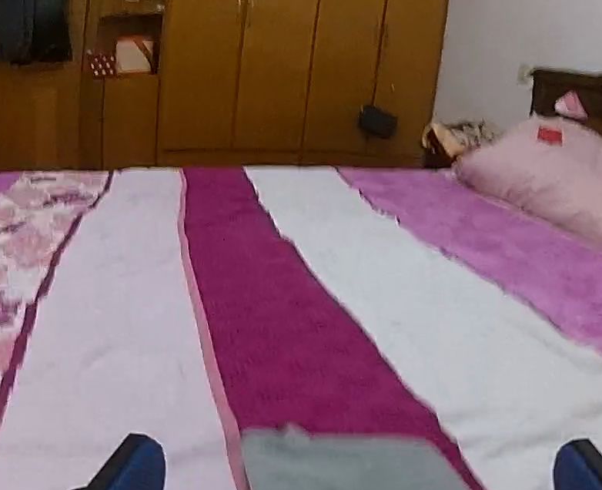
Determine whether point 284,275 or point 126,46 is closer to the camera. Point 284,275.
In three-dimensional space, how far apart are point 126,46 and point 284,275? 2.304 meters.
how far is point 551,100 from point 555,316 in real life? 1.584 meters.
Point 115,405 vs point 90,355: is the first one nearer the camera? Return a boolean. True
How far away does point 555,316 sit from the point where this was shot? 0.616 meters.
